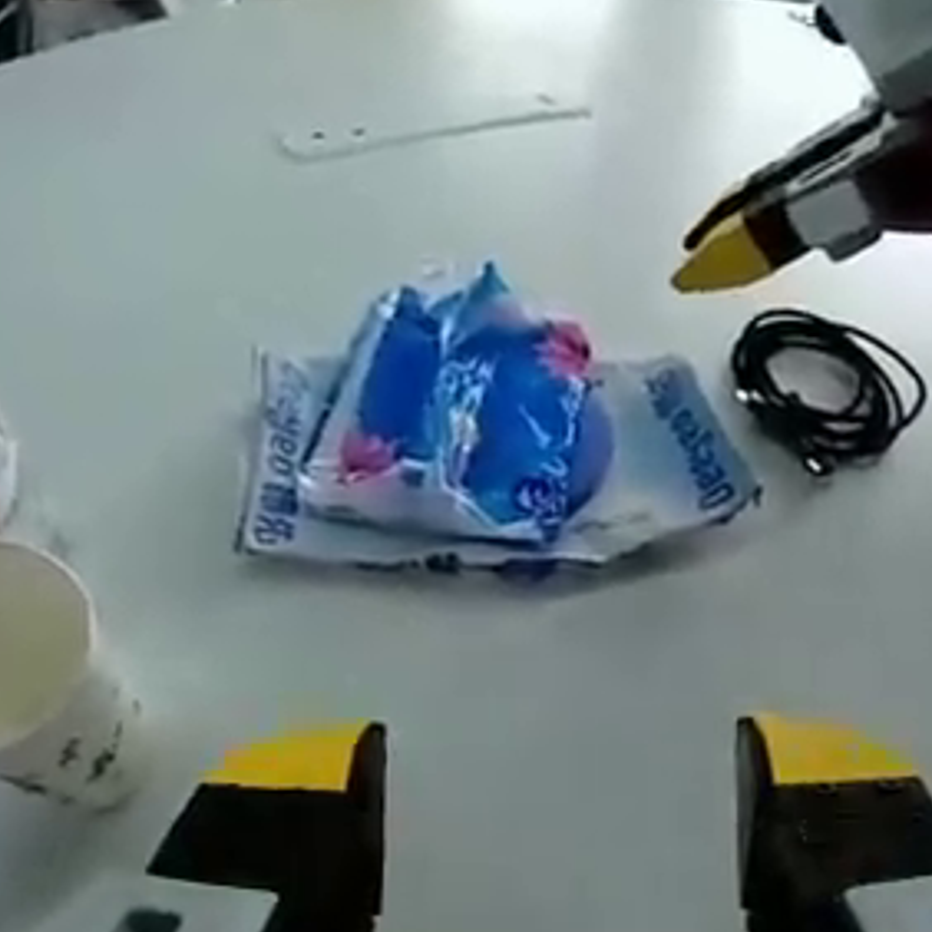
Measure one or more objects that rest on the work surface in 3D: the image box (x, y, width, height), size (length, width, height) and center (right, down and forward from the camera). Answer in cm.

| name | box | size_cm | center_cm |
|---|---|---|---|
| white blue plastic package | [235, 354, 525, 224] | [20.5, 10.6, 2.3] | [1.0, -0.3, 28.9] |

